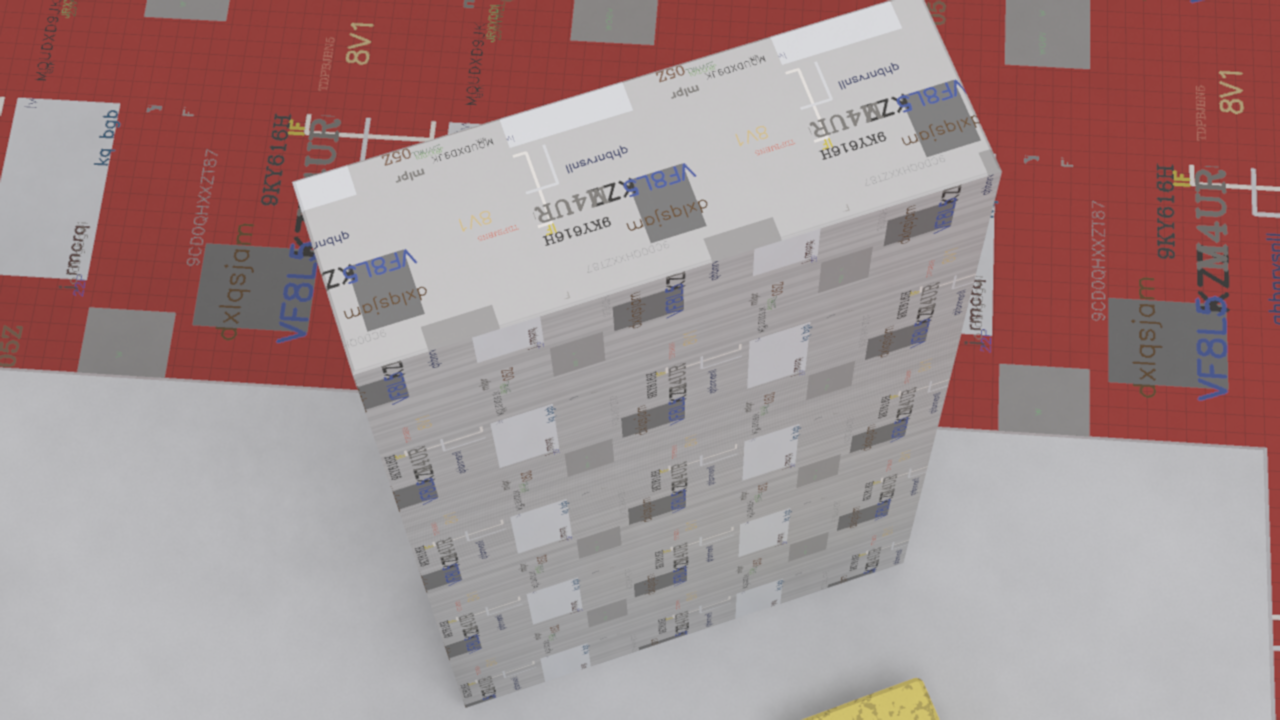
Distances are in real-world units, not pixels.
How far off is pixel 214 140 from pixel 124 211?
0.095 metres

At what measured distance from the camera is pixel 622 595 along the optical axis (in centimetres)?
83.2

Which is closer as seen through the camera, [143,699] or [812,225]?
[812,225]

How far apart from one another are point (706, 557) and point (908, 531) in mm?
92

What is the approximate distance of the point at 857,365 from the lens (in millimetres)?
709

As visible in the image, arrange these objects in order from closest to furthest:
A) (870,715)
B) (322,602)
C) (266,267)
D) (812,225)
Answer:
1. (812,225)
2. (870,715)
3. (322,602)
4. (266,267)

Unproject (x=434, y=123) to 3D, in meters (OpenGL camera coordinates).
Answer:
(-0.170, 0.195, -1.943)

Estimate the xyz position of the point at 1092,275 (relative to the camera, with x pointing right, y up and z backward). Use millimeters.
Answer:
(360, 67, -1874)

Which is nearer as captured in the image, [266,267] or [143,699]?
[143,699]

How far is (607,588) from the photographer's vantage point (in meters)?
0.820

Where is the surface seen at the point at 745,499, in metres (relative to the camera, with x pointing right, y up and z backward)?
(0.035, -0.046, -0.784)

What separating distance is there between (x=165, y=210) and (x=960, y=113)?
1.375 meters

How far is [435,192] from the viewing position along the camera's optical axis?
0.619 m

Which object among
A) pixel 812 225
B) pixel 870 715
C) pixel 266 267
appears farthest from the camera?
pixel 266 267

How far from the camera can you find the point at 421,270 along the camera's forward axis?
0.610m

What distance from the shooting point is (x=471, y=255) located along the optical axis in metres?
0.611

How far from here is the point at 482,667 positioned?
85.4cm

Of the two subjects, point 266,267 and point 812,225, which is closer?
point 812,225

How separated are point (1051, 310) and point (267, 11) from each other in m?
0.701

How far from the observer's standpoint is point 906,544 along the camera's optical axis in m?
0.891

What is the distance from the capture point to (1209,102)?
1935mm

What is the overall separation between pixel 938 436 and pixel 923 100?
325 millimetres

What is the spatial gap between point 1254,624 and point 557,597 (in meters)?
0.278
